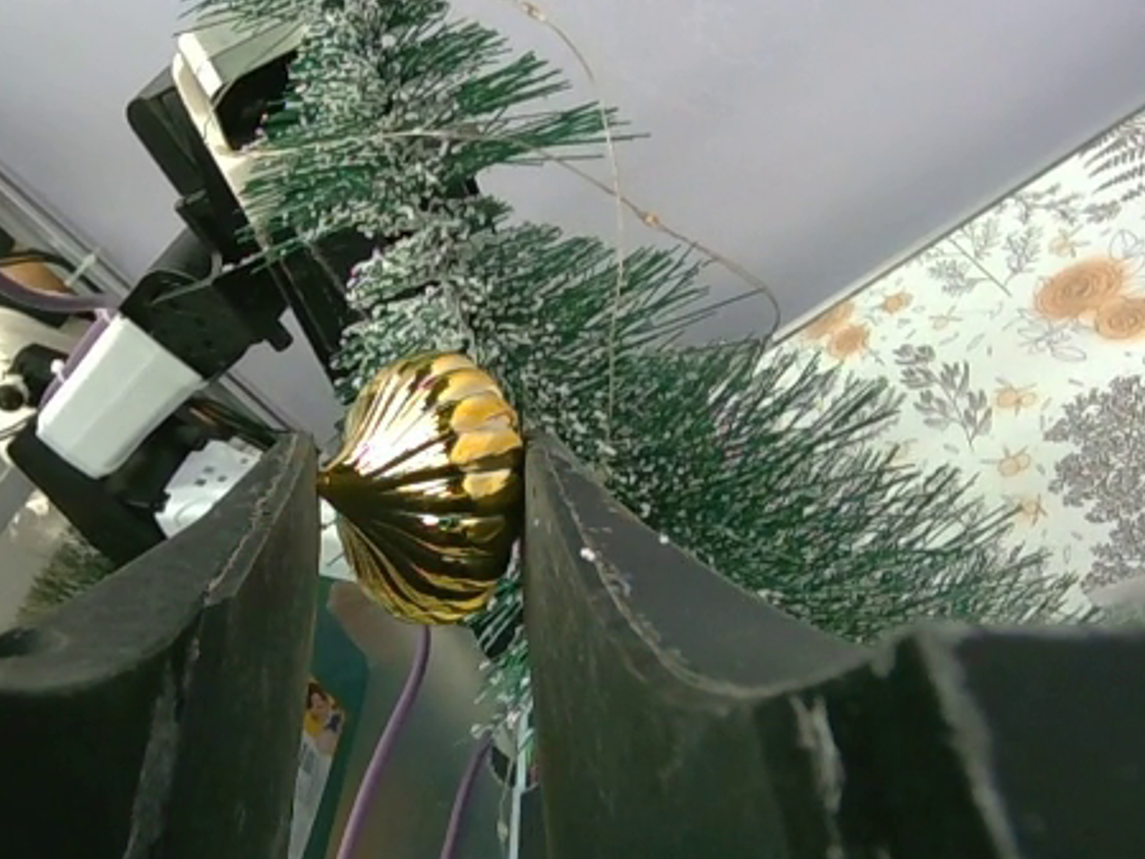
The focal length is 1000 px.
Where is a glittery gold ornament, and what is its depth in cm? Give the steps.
Pixel: (424, 483)
Opposite edges: (420, 355), (420, 620)
Span in the image = 620 - 355 = 265 px
Actual span ≈ 3.7 cm
Depth = focal length * actual span / span in the image = 1000 * 3.7 / 265 = 14.0 cm
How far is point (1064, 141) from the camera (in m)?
0.68
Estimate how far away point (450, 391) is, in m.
0.14
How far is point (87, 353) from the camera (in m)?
0.54
